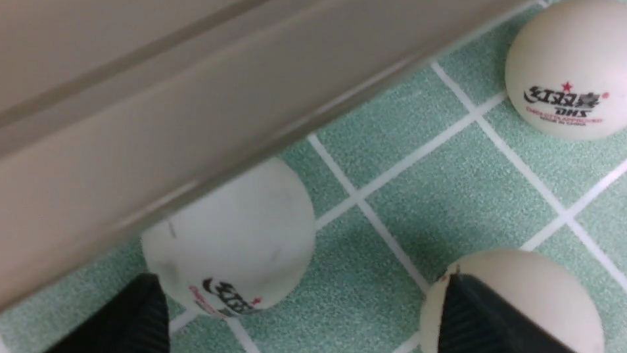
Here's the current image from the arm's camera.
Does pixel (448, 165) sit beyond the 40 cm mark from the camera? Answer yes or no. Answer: No.
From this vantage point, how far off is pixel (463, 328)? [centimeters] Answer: 10.6 cm.
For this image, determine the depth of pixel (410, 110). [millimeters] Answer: 177 mm.
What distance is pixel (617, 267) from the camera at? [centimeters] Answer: 17.3 cm.
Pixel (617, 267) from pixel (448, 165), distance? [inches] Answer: 2.2 in.
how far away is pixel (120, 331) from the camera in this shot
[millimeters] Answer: 91 mm.
